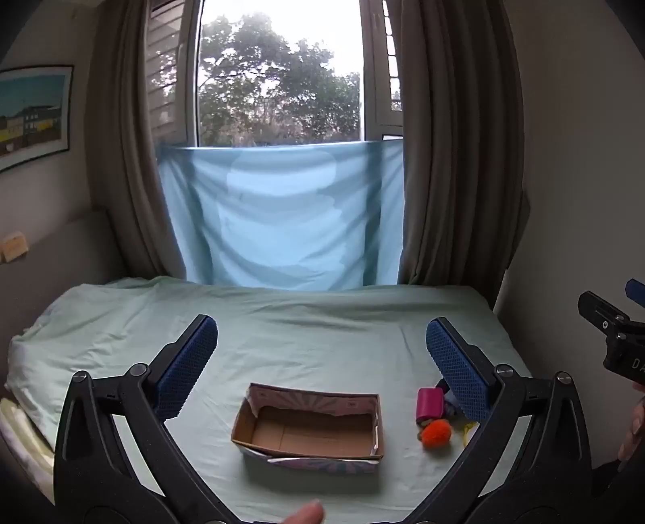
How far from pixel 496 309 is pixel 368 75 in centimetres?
124.6

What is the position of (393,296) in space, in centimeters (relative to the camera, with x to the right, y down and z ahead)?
(27.0, 18.6, 91.9)

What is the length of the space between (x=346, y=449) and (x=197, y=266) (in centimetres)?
121.4

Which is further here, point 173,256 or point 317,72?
point 173,256

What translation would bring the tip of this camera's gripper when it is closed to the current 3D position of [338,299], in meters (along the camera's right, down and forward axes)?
(0.060, 0.156, 0.792)

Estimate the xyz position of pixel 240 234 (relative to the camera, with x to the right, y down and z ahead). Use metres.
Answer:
(-0.413, -0.069, 1.210)

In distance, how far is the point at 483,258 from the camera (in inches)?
38.60

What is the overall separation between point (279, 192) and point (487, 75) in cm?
107.2

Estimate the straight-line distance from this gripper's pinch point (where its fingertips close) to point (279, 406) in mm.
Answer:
559

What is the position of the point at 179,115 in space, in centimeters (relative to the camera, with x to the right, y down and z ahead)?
(-72.7, -67.5, 98.3)

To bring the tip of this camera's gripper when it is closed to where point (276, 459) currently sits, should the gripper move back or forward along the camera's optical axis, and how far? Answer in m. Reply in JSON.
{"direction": "forward", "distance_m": 0.218}

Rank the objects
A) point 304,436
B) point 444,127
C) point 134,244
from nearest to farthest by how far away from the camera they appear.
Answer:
point 304,436 < point 444,127 < point 134,244

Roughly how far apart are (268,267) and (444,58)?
1.261 metres

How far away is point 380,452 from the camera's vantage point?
353 millimetres

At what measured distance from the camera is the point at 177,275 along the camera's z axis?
1189 mm

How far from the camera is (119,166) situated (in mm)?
845

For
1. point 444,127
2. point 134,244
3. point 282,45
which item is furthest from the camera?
point 134,244

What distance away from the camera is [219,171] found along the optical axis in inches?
42.49

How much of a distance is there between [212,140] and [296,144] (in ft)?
1.400

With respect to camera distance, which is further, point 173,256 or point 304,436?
point 173,256

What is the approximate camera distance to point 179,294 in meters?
0.994

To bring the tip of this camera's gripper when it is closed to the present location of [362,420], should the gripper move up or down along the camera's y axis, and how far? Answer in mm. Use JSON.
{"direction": "down", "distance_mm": 391}

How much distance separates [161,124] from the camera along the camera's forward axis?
102.3 centimetres

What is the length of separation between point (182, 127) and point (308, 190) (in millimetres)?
746

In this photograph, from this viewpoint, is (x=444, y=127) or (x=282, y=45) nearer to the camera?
(x=444, y=127)

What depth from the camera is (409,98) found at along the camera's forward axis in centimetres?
73.1

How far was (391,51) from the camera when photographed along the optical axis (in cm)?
82.9
